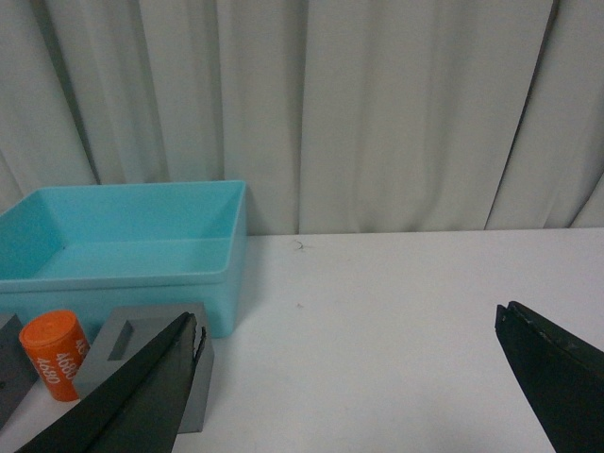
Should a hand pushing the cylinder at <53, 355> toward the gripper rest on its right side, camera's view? no
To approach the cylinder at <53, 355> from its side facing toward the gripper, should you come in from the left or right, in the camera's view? right
